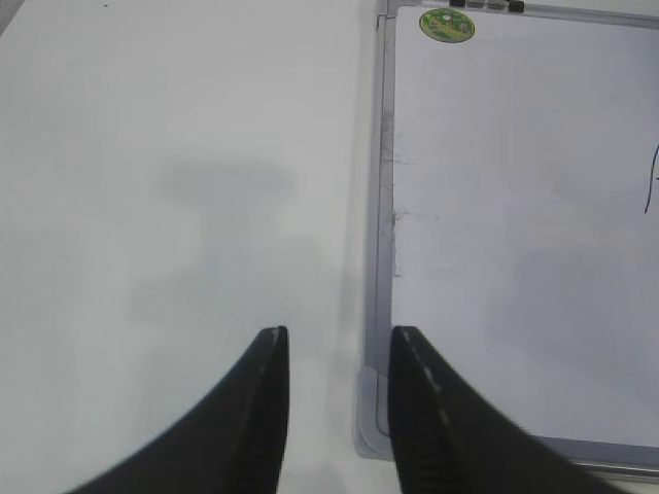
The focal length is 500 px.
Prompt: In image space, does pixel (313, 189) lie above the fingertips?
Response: yes

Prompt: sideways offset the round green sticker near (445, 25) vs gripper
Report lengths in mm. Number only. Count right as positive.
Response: 100

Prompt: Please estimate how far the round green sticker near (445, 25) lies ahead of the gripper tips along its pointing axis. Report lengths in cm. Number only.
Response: 39.7

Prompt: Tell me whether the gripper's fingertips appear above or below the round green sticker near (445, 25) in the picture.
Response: below

